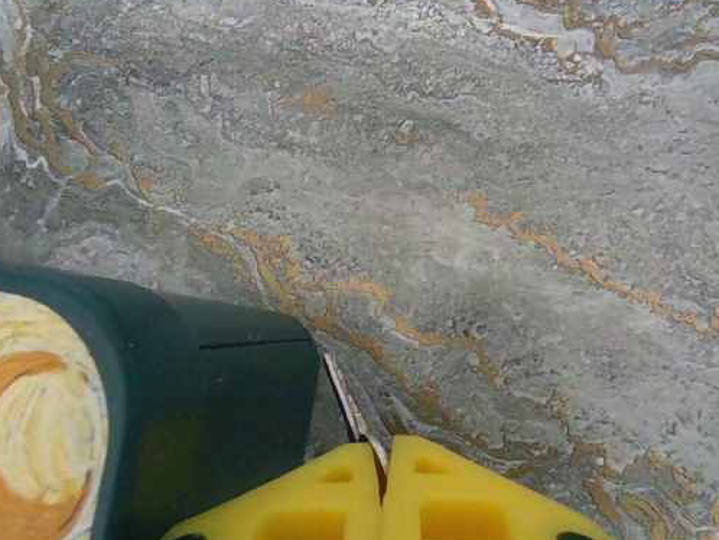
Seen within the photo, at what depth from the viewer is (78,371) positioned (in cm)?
6.9

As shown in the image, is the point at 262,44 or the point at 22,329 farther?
the point at 262,44

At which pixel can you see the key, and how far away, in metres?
(348, 410), 0.127 metres

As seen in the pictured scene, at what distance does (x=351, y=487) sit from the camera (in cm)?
7.6

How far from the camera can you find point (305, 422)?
4.98 inches

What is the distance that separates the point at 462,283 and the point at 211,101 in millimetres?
77

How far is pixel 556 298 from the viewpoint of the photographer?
12.0cm

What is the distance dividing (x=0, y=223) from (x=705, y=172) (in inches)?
6.78

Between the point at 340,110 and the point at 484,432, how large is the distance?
8.1 cm

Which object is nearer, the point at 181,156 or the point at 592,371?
the point at 592,371

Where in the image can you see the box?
[199,389]

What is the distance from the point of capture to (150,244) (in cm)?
14.1

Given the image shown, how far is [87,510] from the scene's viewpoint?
0.07 metres

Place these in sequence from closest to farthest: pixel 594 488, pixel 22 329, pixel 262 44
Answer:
pixel 22 329, pixel 594 488, pixel 262 44

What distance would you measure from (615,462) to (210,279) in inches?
3.90

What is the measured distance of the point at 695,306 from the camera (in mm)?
114

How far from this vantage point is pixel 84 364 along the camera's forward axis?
0.223 feet

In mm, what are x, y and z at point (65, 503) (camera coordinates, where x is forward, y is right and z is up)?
(69, -35, -28)

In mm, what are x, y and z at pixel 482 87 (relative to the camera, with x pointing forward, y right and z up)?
(128, 28, 42)
